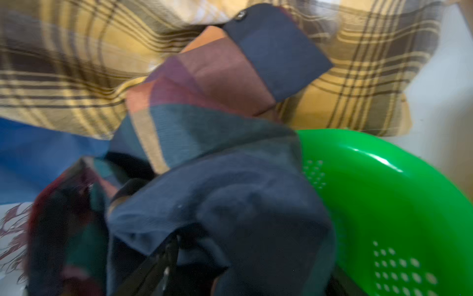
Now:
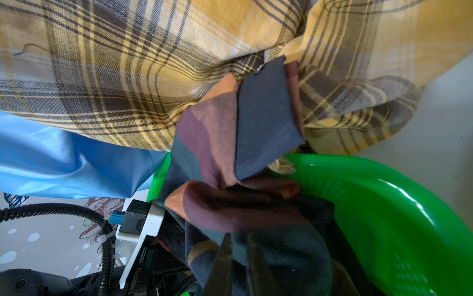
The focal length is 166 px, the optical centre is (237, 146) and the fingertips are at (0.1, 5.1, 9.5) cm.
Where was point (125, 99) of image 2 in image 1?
[48, 59]
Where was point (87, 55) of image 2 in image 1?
out of view
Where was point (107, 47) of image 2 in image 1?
out of view
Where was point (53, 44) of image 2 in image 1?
out of view
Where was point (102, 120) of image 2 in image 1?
[5, 84]
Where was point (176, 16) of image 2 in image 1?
out of view
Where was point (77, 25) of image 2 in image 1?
out of view
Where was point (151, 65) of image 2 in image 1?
[91, 21]
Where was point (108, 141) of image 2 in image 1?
[17, 118]
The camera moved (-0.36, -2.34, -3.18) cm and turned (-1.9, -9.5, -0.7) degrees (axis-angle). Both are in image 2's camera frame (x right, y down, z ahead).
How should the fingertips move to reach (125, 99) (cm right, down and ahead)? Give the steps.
Same point in image 1: (48, 59)
Lens distortion: small
Without the rotation = (48, 59) rotated by (1.9, 9.5, 0.7) degrees = (100, 64)
Shift in y = 64 - 99 = -35 px
Pixels from centre = 64 - 146 = -82 px
Depth = (focal length × move down - pixels from centre × move ahead) / shift = (166 × (-2.34) - (-82) × (-3.18)) / (-35) = (-388.44 - 260.76) / (-35) = -649.2 / (-35) = 18.5 cm
Right of the camera ≈ -12.5 cm
Down from the camera ≈ -4.9 cm
From the fingertips = (right, down, depth) - fingertips = (-12.5, -4.9, 18.5) - (0.1, 5.1, 9.5) = (-12.6, -10.0, 9.0) cm
Between the fingers? no
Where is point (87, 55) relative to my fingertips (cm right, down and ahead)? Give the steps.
Same point in image 1: out of view, so can't triangulate
Estimated depth ≈ 17.8 cm
Right of the camera ≈ -16.2 cm
Down from the camera ≈ -9.0 cm
From the fingertips = (right, down, depth) - fingertips = (-16.2, -9.0, 17.8) - (0.1, 5.1, 9.5) = (-16.3, -14.1, 8.3) cm
Between the fingers? no
